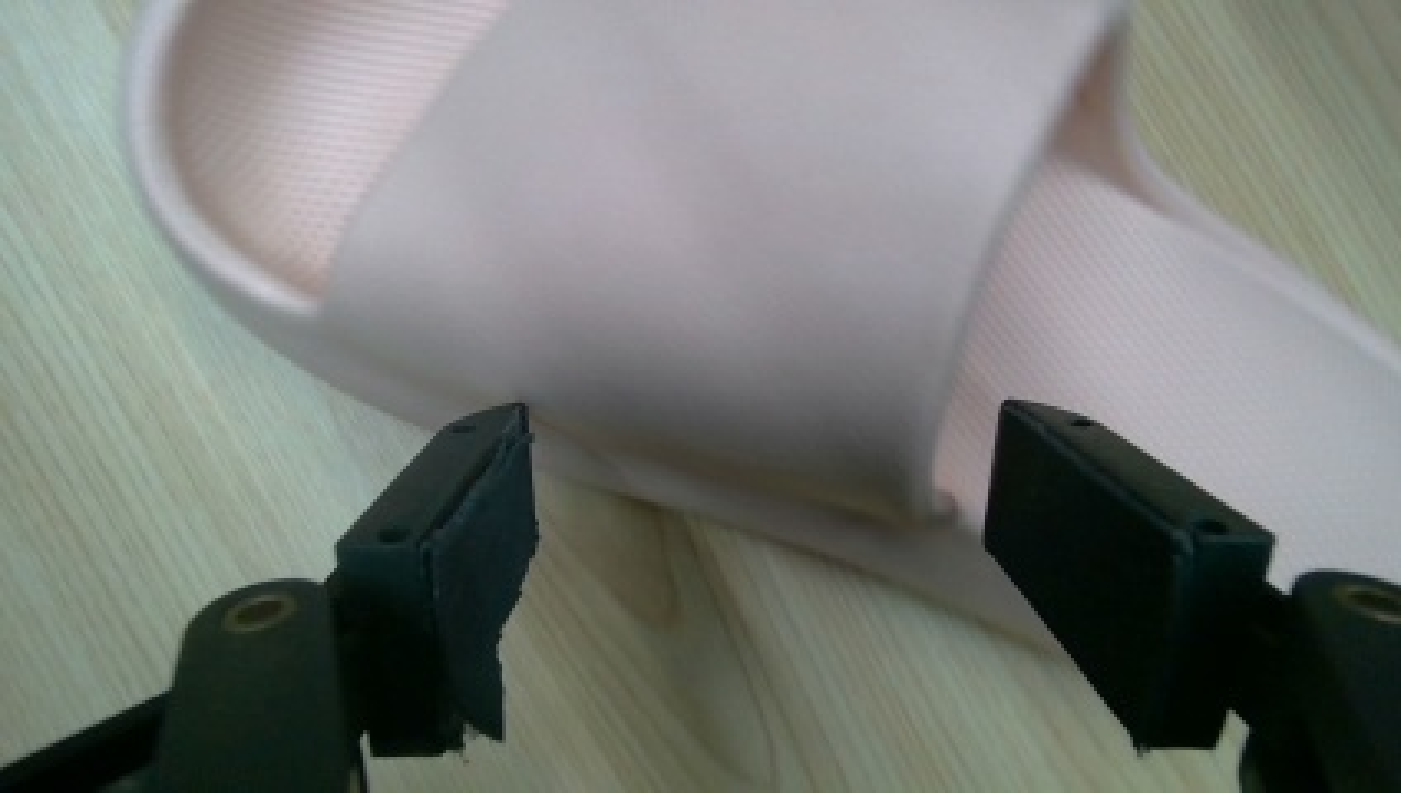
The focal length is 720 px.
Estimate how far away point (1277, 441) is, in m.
0.17
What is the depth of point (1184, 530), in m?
0.07
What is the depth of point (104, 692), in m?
0.13
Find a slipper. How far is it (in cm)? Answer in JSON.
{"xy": [470, 193], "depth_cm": 11.4}
